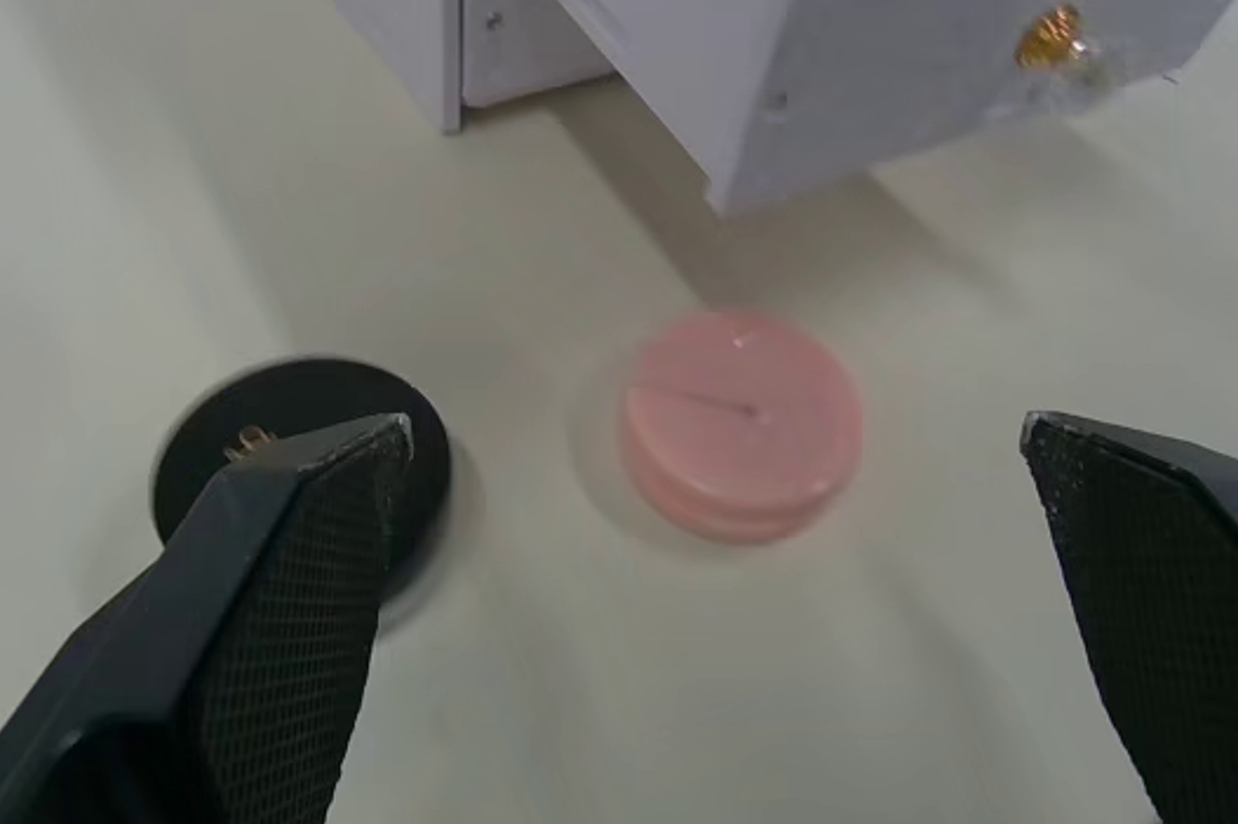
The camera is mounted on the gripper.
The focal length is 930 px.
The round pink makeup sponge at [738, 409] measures 5.4 centimetres across.
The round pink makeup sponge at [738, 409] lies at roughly 20.9 centimetres from the camera.
